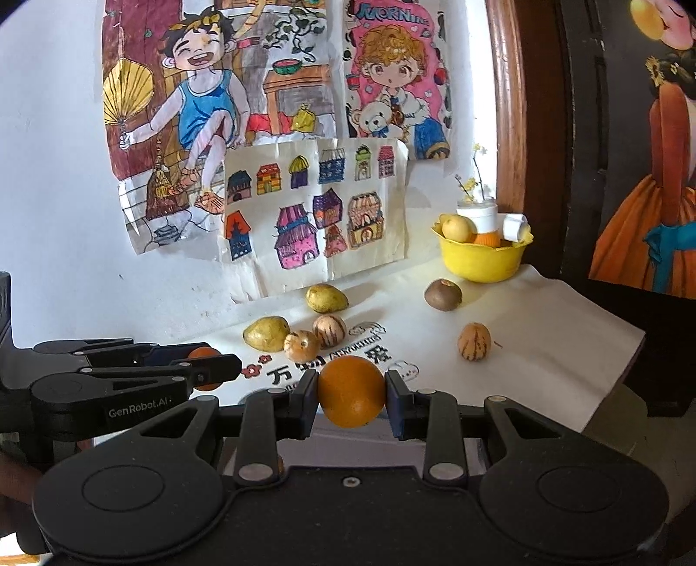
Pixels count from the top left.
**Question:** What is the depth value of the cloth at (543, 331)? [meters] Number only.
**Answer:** 0.470

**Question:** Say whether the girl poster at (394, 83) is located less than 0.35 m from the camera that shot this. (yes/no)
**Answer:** no

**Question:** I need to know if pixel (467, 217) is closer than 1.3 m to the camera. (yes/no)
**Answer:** yes

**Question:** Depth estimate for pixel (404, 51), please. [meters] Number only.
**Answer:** 0.490

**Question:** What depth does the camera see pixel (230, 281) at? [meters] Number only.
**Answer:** 0.520

